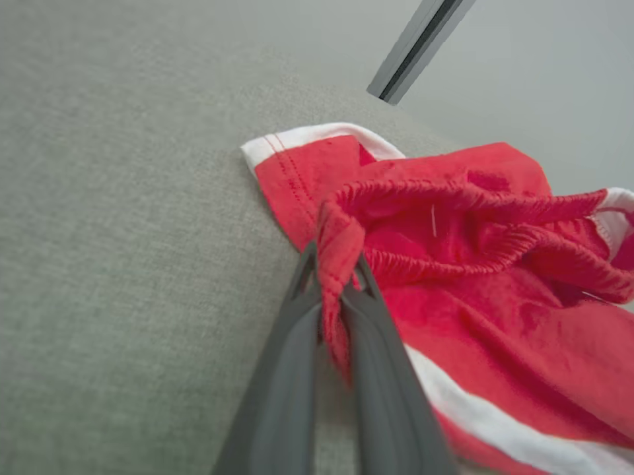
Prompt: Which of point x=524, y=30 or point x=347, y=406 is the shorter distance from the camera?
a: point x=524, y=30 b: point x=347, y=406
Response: b

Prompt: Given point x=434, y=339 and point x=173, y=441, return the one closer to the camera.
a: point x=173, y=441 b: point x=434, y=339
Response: a

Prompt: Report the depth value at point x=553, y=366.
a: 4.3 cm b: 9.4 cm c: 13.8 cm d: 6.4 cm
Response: c

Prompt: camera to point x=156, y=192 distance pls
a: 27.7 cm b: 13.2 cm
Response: b

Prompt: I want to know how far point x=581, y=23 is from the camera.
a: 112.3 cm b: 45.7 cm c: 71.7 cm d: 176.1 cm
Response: b

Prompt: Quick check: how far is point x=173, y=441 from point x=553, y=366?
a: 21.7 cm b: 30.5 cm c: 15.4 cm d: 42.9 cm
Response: c

